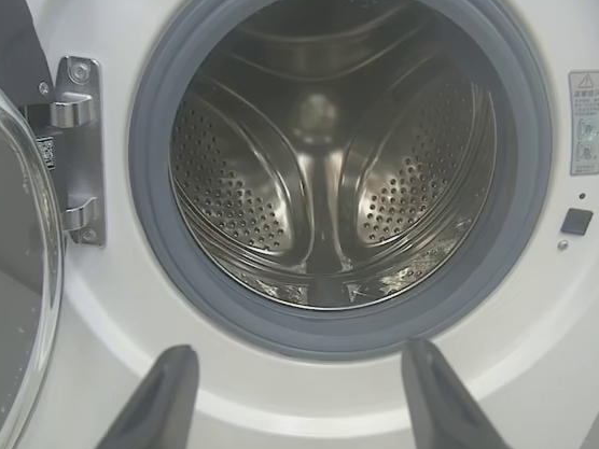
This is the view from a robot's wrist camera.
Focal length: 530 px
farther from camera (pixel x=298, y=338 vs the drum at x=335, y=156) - The drum at x=335, y=156.
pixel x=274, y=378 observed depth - 485 mm.
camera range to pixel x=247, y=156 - 768 mm.
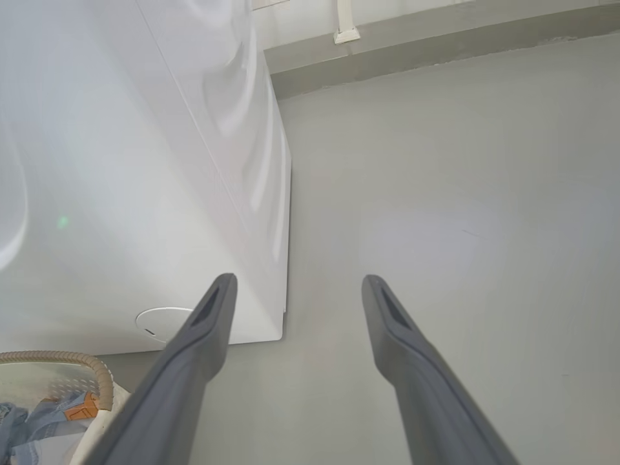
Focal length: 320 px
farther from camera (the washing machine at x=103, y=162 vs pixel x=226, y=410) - Pixel x=226, y=410.
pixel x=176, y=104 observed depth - 210 mm.
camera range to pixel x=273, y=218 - 447 mm.
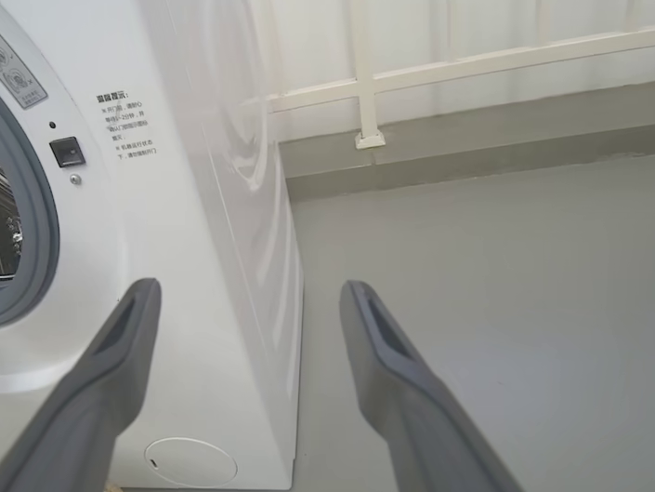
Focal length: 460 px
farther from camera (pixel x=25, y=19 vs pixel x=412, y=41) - Pixel x=412, y=41.
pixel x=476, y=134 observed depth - 1202 mm.
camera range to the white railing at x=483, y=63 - 1188 mm.
